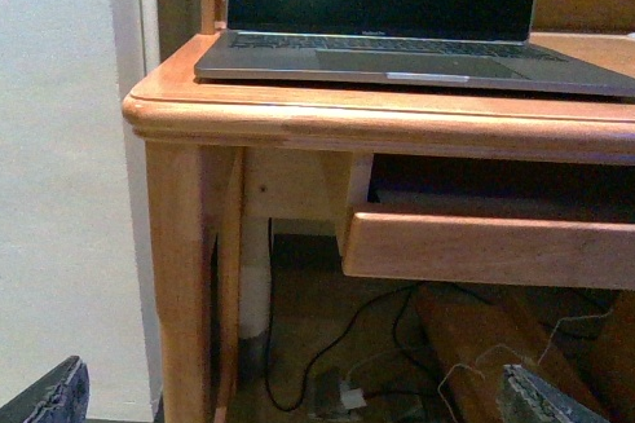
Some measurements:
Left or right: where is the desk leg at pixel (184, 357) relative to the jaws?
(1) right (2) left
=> 2
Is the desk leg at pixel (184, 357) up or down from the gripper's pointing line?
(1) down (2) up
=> 1
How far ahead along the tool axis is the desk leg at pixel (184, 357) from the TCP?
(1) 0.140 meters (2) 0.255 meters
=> 2
